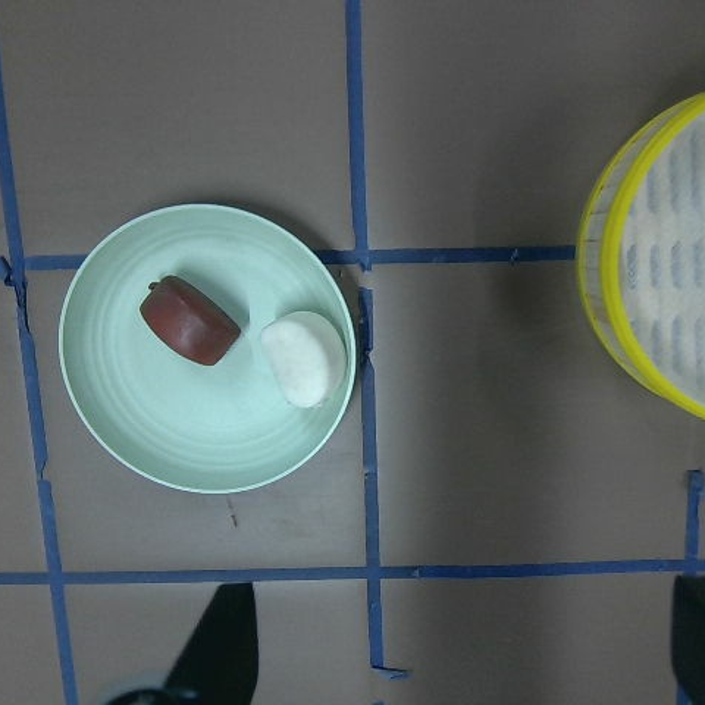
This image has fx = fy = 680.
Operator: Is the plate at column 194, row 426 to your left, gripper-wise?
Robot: Yes.
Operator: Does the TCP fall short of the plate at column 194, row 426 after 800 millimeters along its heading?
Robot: No.
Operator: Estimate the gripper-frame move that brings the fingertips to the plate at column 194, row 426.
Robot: Left 167 millimeters / down 31 millimeters / forward 326 millimeters.
